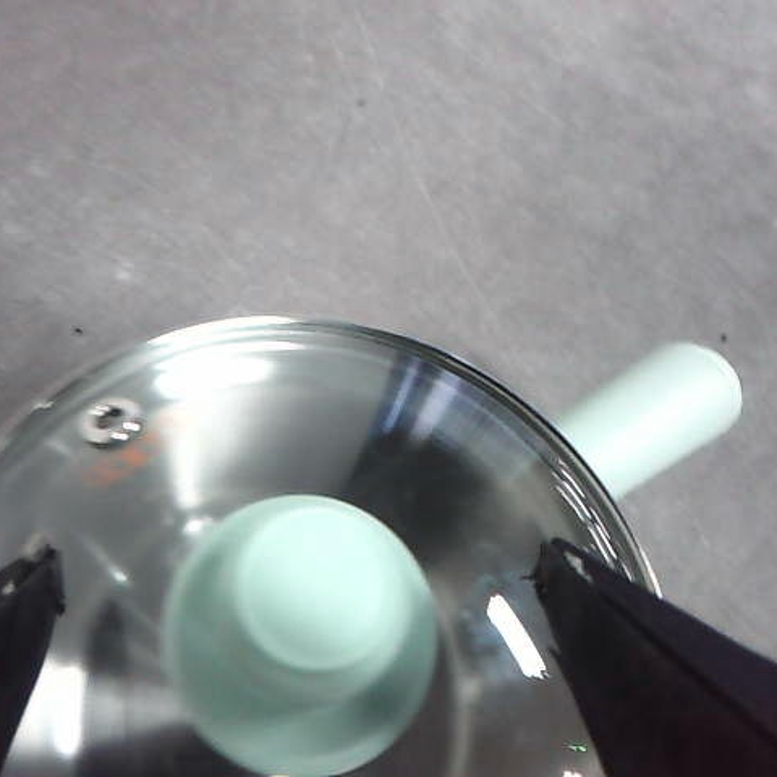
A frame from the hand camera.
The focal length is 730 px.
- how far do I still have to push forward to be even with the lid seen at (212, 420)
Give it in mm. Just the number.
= 62
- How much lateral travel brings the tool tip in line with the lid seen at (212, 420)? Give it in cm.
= left by 2.3
